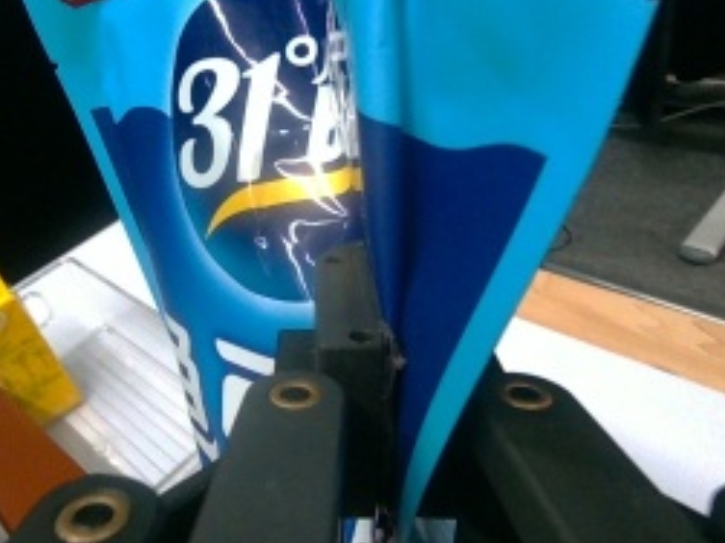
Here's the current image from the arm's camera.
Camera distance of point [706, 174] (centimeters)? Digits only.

166.6

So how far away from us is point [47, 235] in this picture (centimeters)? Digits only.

129.9

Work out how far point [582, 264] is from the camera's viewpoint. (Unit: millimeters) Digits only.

1467

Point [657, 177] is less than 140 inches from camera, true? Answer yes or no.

Yes.

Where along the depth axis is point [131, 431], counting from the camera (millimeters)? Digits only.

440

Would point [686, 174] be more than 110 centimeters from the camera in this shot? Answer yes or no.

Yes.

